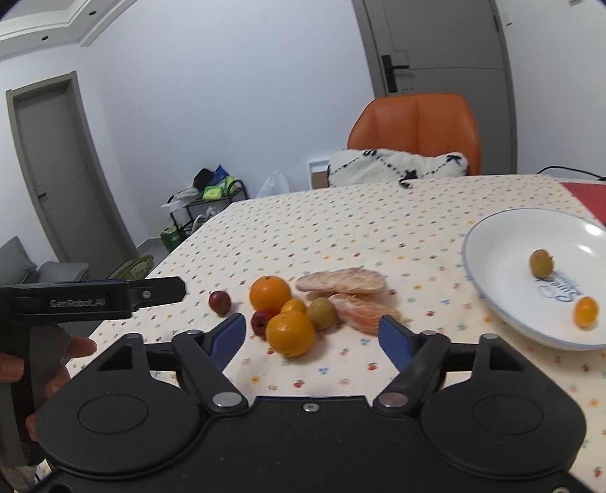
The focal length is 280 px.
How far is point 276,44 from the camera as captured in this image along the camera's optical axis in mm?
1437

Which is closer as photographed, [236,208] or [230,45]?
[236,208]

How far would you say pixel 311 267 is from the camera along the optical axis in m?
0.341

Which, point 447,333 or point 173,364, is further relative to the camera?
point 447,333

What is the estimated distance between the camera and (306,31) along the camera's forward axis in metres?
1.356

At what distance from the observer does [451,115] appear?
2.505 feet

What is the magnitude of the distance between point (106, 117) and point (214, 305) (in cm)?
282.9

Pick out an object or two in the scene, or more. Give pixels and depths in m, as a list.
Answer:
- small kumquat (292, 305): 0.252 m
- yellow-green fruit (542, 262): 0.206 m
- white plate (492, 266): 0.241 m

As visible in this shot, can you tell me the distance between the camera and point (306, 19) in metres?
1.309

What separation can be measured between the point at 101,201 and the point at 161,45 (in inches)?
60.79

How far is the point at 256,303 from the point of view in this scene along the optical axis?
0.267 metres

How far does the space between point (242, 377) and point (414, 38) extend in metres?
1.801

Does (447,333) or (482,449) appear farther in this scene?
(447,333)

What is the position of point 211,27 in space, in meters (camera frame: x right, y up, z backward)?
(-0.693, 1.548, -1.417)

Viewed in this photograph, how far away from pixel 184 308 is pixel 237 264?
9.9 centimetres

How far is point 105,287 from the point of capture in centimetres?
14.0

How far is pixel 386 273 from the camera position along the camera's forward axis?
0.295 m

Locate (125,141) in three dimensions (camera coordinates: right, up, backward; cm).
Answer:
(-172.5, 100.8, -206.4)
